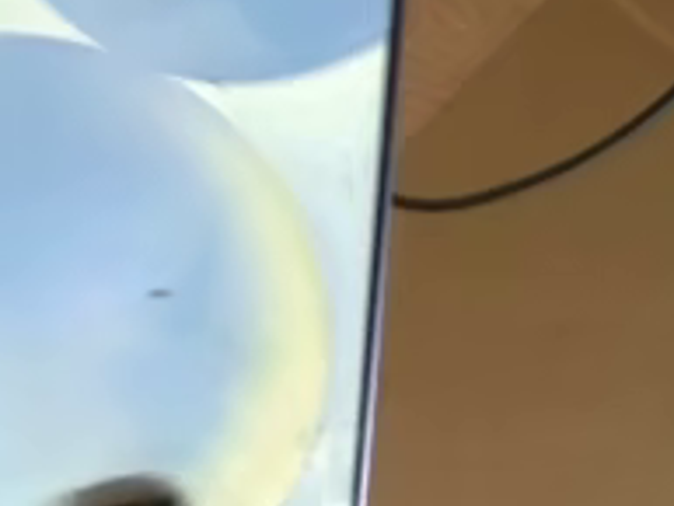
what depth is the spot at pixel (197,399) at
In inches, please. Roughly 6.6 in.
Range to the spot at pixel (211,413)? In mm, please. 169 mm, roughly.
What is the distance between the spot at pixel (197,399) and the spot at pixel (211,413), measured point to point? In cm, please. Estimated: 0.3 cm.
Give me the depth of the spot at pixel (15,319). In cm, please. About 15.3 cm from the camera.
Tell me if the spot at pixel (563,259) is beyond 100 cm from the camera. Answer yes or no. No.
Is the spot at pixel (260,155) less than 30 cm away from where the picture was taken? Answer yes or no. Yes.
